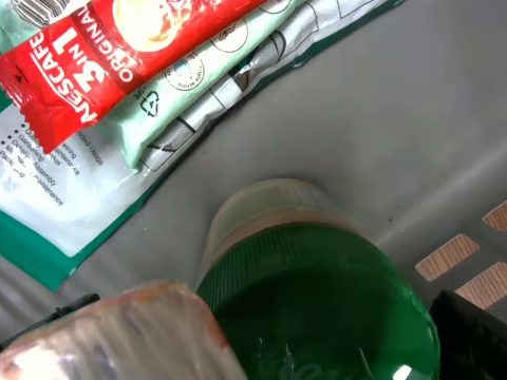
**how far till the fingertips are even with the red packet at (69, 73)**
3.5 centimeters

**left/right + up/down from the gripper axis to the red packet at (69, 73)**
Left: 5.9 centimeters / up: 5.9 centimeters

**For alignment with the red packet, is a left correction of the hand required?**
Yes

